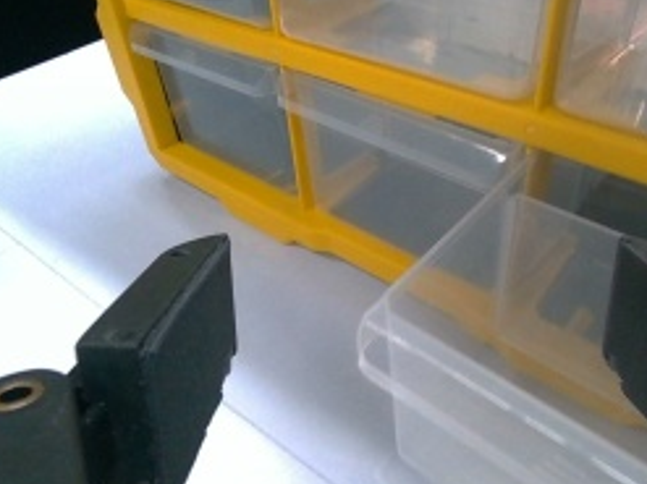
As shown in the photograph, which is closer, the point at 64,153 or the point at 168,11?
the point at 168,11

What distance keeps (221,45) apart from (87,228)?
153 millimetres

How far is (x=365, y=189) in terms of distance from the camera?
0.273 m

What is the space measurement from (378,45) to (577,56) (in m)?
0.076

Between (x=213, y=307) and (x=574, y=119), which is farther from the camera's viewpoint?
(x=574, y=119)

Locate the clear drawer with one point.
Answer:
(546,364)

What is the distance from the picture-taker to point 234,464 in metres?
0.233

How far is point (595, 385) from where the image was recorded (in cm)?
20.4

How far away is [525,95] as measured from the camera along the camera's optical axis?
182 millimetres

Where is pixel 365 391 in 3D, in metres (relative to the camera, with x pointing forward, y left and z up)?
(0.250, -0.019, -0.066)

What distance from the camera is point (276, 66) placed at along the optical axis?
0.841 feet

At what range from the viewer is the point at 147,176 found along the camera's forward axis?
0.397 meters

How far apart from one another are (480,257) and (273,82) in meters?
0.130

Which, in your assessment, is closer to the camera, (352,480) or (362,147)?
(352,480)

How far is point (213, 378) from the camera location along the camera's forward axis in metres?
0.091

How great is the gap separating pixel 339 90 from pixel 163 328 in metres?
0.182

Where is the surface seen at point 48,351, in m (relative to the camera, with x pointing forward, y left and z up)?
(0.289, 0.134, -0.054)

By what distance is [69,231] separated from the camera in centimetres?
35.9
